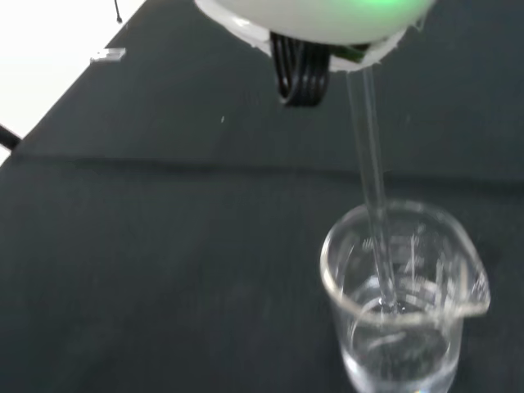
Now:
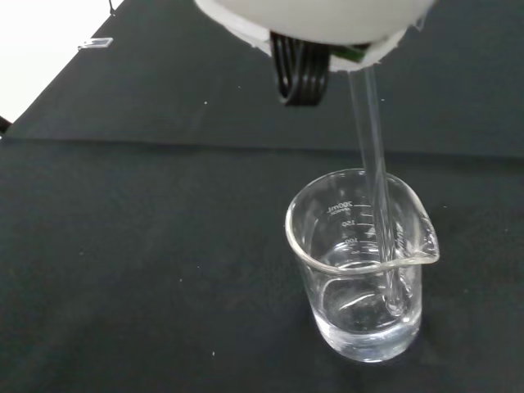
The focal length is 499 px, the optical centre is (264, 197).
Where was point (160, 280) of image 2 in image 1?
[175, 309]
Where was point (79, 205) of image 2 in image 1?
[90, 226]
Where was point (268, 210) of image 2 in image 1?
[290, 236]
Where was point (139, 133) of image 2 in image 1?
[153, 151]
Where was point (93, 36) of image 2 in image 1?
[106, 46]
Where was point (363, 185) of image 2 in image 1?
[402, 219]
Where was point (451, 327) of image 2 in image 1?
[490, 371]
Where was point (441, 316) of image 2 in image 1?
[479, 359]
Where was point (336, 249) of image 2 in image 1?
[369, 285]
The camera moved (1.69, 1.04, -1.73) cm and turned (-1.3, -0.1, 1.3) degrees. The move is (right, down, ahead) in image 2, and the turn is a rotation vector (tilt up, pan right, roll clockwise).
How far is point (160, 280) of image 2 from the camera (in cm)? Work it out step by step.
Same point in image 1: (175, 309)
Lens distortion: small
With the camera's turn undone = (175, 309) rotated by (1.3, 0.1, -1.3) degrees = (179, 299)
Shift in x = 179 - 160 = 19 px
Pixels from centre = 179 - 264 = -85 px
Depth = (focal length * move right - pixels from centre * move ahead) / shift = (499 * 1.69 - (-85) * (-1.73)) / 19 = (843.31 - 147.05) / 19 = 696.26 / 19 = 36.6 cm
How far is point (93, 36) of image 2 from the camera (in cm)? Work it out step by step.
Same point in image 1: (106, 46)
Lens distortion: small
With the camera's turn undone = (106, 46) rotated by (1.3, 0.1, -1.3) degrees = (102, 37)
Shift in x = 102 - 93 = 9 px, too small to triangulate
Estimated depth ≈ 67.3 cm
